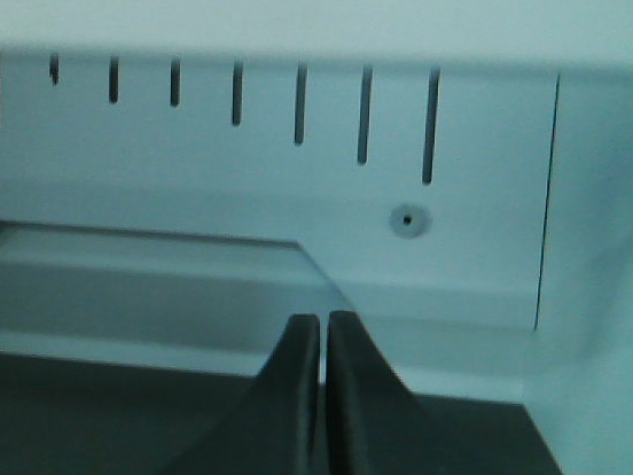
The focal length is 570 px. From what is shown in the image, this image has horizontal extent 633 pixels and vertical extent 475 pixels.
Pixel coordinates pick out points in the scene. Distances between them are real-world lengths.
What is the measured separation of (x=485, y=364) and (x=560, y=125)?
14.87 inches

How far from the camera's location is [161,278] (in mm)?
943

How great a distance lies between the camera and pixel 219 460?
0.069 metres

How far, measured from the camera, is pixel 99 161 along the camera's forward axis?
90.1 centimetres

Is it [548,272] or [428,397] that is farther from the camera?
[428,397]

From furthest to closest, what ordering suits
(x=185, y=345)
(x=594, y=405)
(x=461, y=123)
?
(x=185, y=345)
(x=461, y=123)
(x=594, y=405)

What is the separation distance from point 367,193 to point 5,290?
64.3 cm

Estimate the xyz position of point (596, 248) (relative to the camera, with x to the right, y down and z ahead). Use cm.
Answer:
(31.9, 1.2, 64.5)

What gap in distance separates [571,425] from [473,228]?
0.950ft

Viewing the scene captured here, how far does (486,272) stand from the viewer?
2.769ft

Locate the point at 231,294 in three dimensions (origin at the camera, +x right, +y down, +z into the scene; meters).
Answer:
(-0.138, 0.093, 0.930)

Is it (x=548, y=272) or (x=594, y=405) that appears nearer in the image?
(x=594, y=405)

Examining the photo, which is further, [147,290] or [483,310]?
[147,290]

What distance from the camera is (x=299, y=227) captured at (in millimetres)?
873

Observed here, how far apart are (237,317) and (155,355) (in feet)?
0.531

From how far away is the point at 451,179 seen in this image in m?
0.831

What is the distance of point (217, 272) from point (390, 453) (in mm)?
873

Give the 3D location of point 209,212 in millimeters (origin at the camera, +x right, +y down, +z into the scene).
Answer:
(-167, -39, 890)

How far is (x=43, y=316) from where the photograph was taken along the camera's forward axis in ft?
3.235

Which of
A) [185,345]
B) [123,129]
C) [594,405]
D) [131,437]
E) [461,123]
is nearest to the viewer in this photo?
[594,405]

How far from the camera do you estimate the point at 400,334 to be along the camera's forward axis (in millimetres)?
898

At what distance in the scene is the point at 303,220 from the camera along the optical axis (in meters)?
0.871

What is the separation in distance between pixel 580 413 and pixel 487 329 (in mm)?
235
